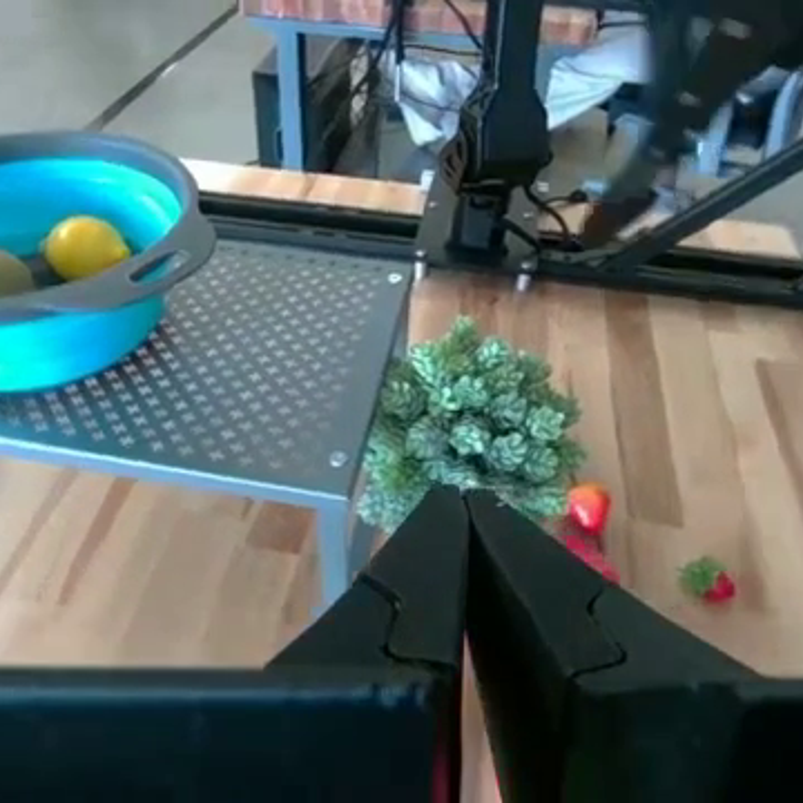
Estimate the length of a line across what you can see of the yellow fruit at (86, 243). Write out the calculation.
Physical size ≈ 4.5 cm
Endpoints: (49, 262), (115, 229)
Size in pixels = sqrt((115 - 49)^2 + (262 - 229)^2) = 74 px
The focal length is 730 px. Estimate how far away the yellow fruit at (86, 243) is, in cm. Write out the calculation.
Distance from the camera = focal length * physical size / size in pixels = 730 * 4.5 / 74 = 44.4 cm
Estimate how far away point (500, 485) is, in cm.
40.5
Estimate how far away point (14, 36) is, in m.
3.87
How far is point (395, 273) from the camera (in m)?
0.50
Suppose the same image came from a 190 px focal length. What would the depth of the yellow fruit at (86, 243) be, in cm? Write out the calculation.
Distance from the camera = focal length * physical size / size in pixels = 190 * 4.5 / 74 = 11.6 cm
